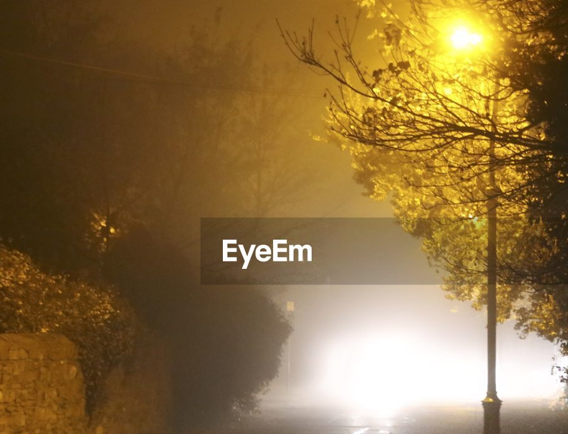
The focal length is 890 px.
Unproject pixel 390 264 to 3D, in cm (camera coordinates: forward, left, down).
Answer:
(4464, -534, 237)

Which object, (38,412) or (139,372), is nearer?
(38,412)

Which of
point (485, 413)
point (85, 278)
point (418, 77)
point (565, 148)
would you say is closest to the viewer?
point (565, 148)

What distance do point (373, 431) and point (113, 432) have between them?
745cm

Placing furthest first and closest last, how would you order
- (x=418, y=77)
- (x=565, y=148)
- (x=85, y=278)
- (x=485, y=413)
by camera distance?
(x=85, y=278) > (x=485, y=413) > (x=418, y=77) > (x=565, y=148)

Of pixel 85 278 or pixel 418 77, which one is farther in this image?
pixel 85 278

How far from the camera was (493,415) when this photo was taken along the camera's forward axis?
15.8 meters

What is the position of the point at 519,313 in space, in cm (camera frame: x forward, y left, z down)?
(2224, -594, 243)

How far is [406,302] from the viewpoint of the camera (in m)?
77.2

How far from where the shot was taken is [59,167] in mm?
20179

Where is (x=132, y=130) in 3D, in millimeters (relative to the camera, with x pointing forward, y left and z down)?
(24304, 4071, -2317)

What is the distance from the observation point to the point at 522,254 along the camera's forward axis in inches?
482

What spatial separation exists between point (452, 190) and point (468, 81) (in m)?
2.21

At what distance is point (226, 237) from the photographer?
28137mm

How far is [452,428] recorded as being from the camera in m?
25.6

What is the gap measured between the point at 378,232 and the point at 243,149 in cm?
1493

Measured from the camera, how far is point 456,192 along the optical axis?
12.6 metres

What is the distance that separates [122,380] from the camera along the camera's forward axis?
2065 cm

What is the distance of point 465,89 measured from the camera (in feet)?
31.4

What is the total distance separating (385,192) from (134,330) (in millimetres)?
7172

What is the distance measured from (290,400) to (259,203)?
568 inches

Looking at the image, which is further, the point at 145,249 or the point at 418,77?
the point at 145,249

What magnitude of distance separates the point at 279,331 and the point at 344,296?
3619 centimetres
